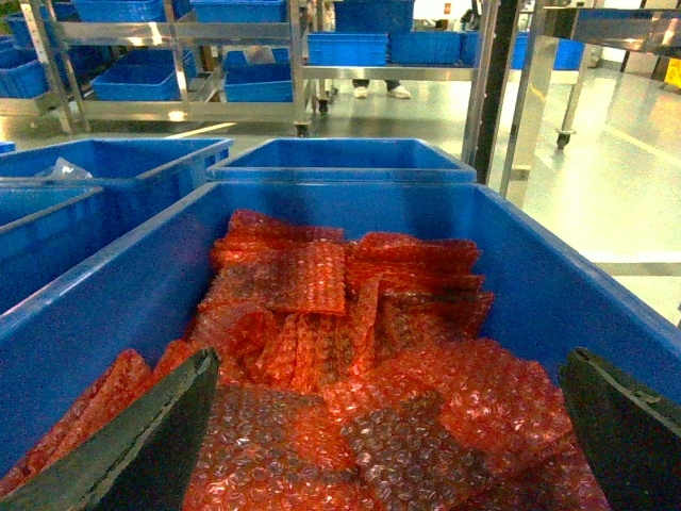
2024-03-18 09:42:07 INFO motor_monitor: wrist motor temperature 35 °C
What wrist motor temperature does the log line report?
The log line reports a wrist motor temperature of 35 °C.
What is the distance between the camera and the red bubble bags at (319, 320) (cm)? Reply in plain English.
From where the picture was taken, the red bubble bags at (319, 320) is about 38.5 cm away.
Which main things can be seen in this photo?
Red bubble bags, blue bins, metal shelving, a person's feet, dark gripper fingers
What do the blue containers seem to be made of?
They seem to be made of plastic.
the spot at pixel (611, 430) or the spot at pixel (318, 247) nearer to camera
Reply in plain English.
Of the two, the spot at pixel (611, 430) and the spot at pixel (318, 247), the one nearest the camera is the spot at pixel (611, 430).
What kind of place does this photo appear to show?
It appears to be a warehouse or similar indoor workspace with a shiny, pale floor.
